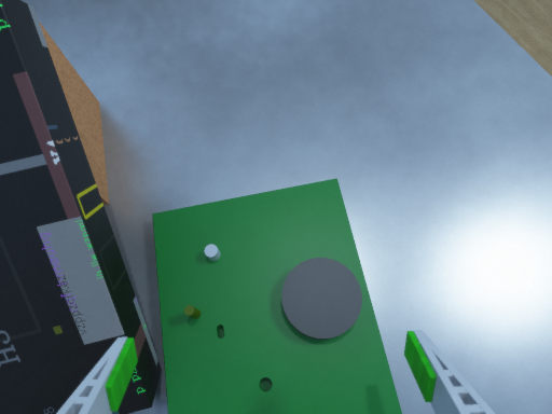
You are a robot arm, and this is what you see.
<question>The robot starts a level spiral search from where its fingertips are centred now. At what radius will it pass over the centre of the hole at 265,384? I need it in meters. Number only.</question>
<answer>0.019</answer>
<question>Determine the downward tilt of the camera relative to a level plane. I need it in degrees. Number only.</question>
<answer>68</answer>
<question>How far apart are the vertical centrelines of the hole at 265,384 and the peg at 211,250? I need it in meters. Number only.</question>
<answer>0.082</answer>
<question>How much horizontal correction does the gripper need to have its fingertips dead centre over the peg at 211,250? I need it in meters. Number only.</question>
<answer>0.071</answer>
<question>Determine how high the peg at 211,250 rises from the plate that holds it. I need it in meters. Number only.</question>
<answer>0.010</answer>
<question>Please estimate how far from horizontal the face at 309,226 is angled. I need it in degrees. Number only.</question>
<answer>0</answer>
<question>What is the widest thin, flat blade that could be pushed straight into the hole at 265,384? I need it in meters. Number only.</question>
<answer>0.007</answer>
